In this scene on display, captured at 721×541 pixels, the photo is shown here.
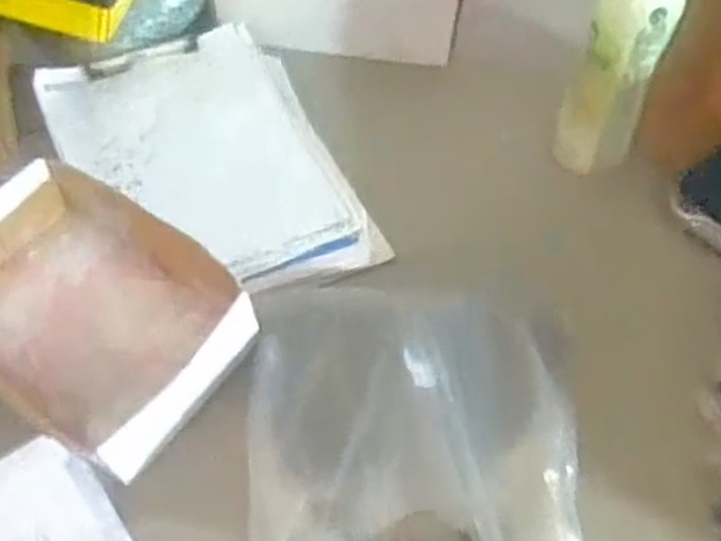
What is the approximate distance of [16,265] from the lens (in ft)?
2.106

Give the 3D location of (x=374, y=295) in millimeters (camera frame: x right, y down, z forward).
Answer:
(9, 19, 615)

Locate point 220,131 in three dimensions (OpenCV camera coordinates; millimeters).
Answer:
(-129, -127, 751)

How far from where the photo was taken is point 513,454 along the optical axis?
20.60 inches

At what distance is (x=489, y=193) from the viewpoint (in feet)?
2.474

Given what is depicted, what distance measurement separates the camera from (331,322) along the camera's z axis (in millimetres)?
595

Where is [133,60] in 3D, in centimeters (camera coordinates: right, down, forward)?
(-22.5, -20.8, 80.7)

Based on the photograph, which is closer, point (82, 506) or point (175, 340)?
point (82, 506)

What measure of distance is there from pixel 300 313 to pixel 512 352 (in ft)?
0.518

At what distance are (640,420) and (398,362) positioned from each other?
184 millimetres

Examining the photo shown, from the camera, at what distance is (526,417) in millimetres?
538

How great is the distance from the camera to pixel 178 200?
707 mm

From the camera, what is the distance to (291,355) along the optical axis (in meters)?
0.584

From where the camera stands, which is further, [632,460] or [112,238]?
[112,238]

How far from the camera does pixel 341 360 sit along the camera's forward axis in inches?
22.25

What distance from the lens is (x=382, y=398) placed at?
533mm

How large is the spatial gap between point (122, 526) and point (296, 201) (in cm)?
30.7

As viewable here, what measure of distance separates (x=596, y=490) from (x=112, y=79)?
0.563 metres

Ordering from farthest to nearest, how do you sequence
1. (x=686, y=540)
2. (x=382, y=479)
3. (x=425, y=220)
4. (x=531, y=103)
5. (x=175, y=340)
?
(x=531, y=103) > (x=425, y=220) > (x=175, y=340) > (x=686, y=540) > (x=382, y=479)

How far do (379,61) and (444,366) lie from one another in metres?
0.414

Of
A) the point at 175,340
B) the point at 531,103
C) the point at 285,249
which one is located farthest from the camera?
the point at 531,103

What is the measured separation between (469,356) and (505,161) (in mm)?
284

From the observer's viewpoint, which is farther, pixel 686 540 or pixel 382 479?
pixel 686 540
